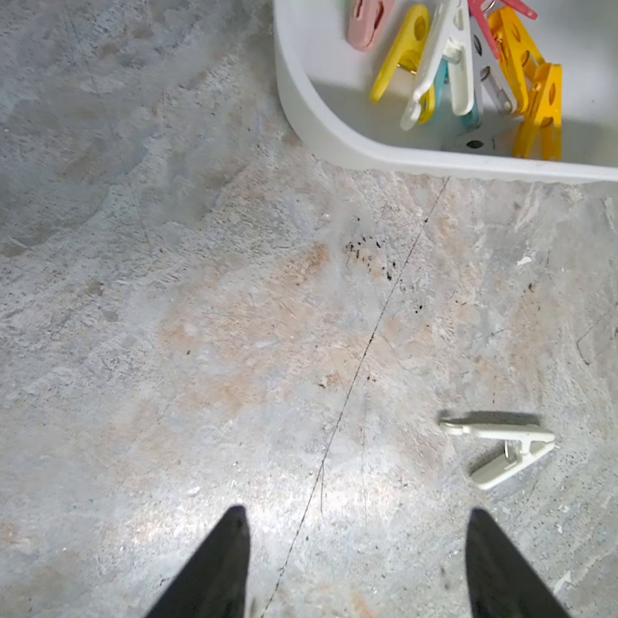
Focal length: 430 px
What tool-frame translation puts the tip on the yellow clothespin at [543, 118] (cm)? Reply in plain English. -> 11.3 centimeters to the right, 5.1 centimeters up and 21.3 centimeters forward in the gripper frame.
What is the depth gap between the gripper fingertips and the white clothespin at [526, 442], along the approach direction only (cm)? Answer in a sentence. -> I'd say 12.7 centimeters.
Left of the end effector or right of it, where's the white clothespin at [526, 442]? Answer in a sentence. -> I'd say right.
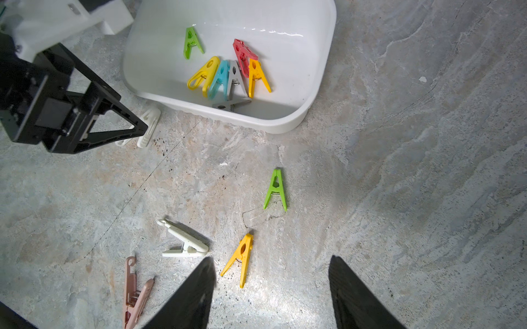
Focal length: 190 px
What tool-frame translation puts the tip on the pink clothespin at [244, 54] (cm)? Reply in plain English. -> 3.6 centimeters to the left, 9.9 centimeters up and 23.7 centimeters forward in the gripper frame.
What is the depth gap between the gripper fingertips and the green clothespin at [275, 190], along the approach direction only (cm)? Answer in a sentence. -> I'd say 12.8 centimeters.
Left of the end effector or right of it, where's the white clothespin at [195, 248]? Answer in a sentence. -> I'd say left.
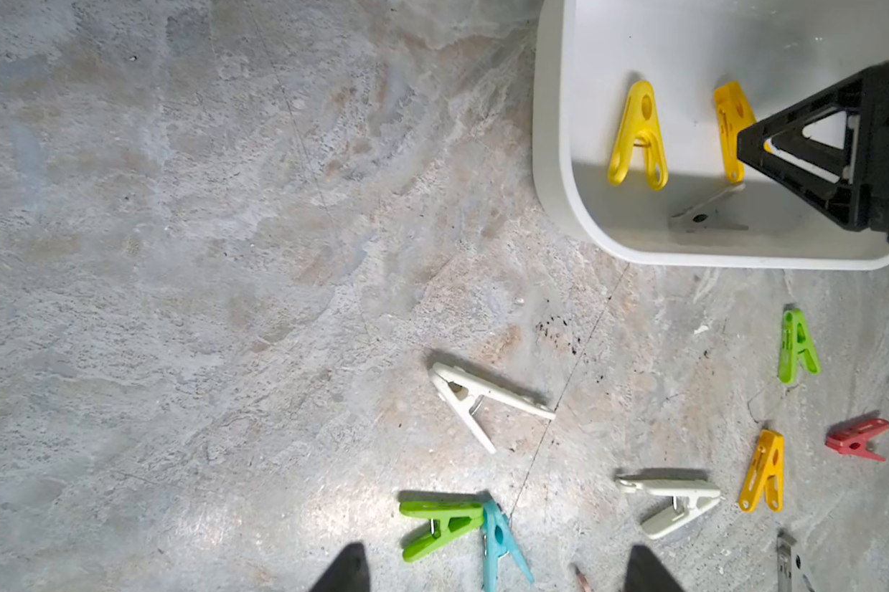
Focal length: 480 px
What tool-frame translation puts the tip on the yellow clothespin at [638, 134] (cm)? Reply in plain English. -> 8.3 centimeters to the right, 3.6 centimeters up and 23.1 centimeters forward in the gripper frame.
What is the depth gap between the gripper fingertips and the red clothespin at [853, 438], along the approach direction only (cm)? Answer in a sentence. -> I'd say 21.3 centimeters.
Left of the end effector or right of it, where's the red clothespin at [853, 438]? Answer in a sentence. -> I'd say right.
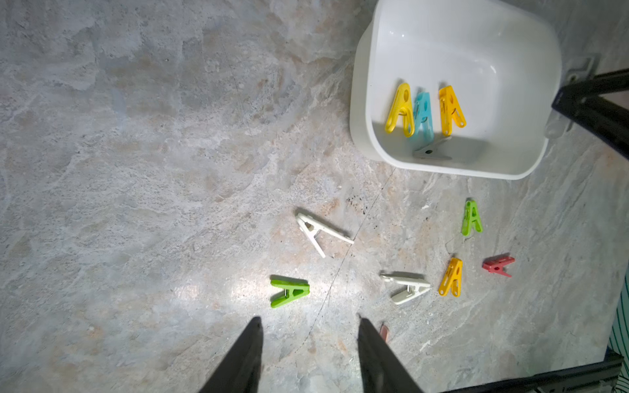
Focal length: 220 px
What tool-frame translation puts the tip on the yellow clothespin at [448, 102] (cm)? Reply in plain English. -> 18.0 centimeters to the right, 6.5 centimeters up and 24.5 centimeters forward in the gripper frame.
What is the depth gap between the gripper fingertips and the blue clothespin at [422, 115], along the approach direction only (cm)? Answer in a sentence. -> I'd say 23.2 centimeters.
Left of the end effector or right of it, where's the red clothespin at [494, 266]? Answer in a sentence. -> I'd say right.
